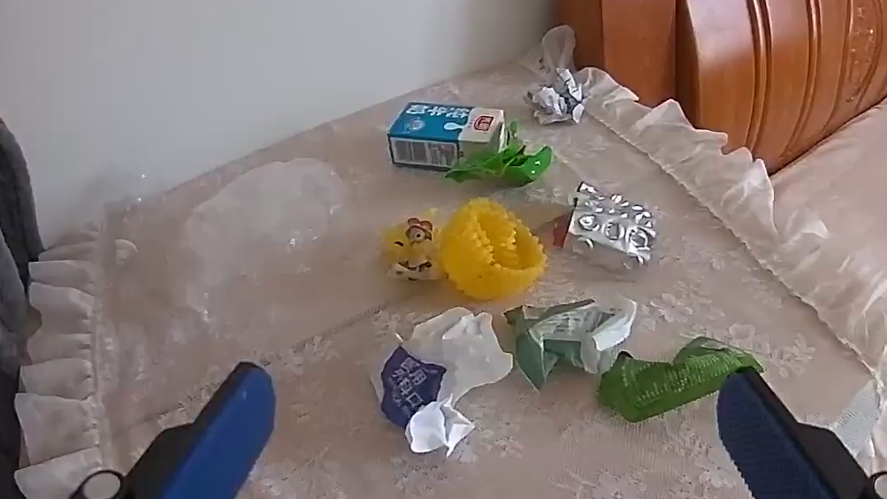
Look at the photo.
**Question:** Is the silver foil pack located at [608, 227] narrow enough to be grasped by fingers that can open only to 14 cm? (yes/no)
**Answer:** yes

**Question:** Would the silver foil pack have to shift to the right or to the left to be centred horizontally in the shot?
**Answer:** left

